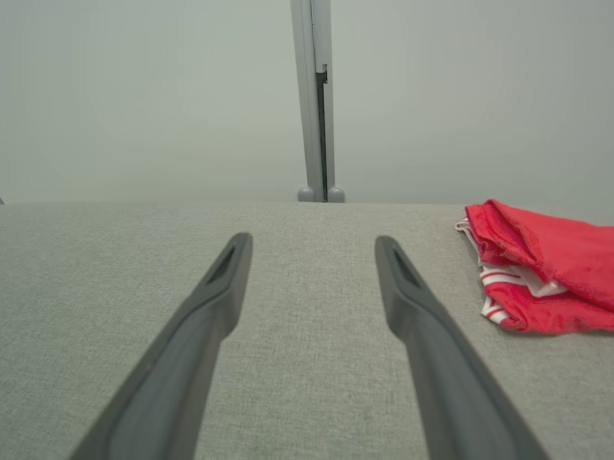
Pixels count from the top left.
Operator: Is the gap between the camera and point (595, 17) smaller than 9in?
Robot: no
Operator: For this image, is point (258, 204) less than 9in away from the camera?
Robot: no
Operator: How far is point (579, 87) from me, looking through this camera? Use inches. Reply in plain English.
Robot: It's roughly 19.8in from the lens.
Operator: Is point (586, 293) less than 3.6in from the camera?
Robot: no
Operator: From the camera, how far is point (87, 415)? Use inches. Reply in plain English.
Robot: That's 8.1in.
